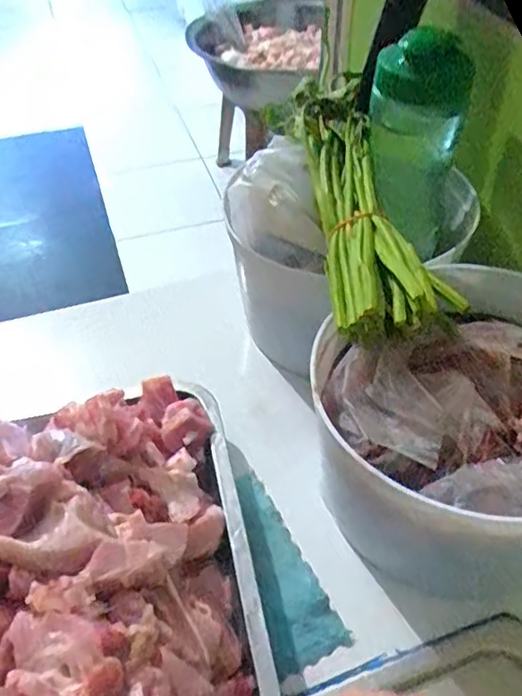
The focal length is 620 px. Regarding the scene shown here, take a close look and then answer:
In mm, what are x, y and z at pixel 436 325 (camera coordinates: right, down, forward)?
(116, -15, 403)

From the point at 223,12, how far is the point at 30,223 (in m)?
0.91

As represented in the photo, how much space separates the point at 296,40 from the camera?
179.9 centimetres

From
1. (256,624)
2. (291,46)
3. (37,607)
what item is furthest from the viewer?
(291,46)

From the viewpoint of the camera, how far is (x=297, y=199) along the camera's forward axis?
0.46 meters

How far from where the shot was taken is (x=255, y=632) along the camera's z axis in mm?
376

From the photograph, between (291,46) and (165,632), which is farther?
(291,46)

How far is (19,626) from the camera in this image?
0.31m

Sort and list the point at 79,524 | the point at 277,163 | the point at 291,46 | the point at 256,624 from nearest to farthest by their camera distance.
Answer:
the point at 79,524
the point at 256,624
the point at 277,163
the point at 291,46

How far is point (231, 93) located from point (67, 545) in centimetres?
170.2

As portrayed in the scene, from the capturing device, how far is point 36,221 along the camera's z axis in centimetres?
206.5

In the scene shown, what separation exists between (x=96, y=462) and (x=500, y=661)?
0.935 feet

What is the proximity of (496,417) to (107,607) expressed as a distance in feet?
0.82

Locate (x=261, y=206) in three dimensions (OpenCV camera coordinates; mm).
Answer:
(0, -105, 456)

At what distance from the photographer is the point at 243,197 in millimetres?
456

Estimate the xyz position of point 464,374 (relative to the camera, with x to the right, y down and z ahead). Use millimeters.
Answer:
(130, 17, 391)

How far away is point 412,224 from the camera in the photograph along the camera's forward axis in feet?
1.66

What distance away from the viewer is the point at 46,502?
0.34 m

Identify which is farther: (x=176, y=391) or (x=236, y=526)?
(x=176, y=391)

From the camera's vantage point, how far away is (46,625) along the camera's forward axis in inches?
11.97

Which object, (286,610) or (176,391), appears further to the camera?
(176,391)

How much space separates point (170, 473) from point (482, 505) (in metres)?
0.20

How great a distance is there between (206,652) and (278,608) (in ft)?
0.29
